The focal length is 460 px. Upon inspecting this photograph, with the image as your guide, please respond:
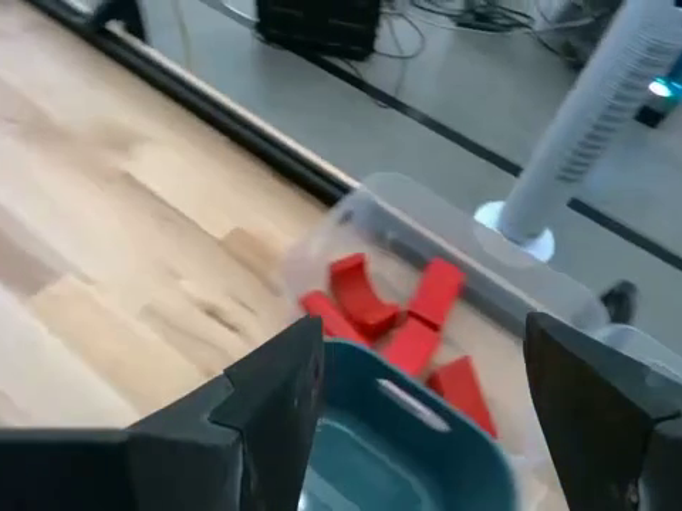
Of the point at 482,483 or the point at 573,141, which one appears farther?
the point at 573,141

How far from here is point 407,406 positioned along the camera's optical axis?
273 millimetres

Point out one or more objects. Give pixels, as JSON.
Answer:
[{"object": "clear tray", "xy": [381, 213]}]

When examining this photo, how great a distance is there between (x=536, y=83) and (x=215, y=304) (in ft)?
8.331

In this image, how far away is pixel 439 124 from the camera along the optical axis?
205.2 cm

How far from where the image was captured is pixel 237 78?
2013mm

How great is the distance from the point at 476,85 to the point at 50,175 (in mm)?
2253

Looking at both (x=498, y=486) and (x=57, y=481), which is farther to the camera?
(x=498, y=486)

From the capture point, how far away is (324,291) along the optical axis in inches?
14.37

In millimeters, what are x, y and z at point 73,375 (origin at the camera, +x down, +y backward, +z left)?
(80, -317, 178)

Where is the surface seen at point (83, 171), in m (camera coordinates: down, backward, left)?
(-0.075, -0.423, 0.228)

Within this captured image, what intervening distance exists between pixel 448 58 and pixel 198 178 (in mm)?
2323

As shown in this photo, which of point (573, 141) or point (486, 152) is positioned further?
point (486, 152)

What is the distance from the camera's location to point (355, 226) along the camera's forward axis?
14.75 inches

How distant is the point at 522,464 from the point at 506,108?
2200mm

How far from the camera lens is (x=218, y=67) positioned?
204.9 centimetres

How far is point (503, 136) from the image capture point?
6.805 ft

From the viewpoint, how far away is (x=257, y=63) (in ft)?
6.908
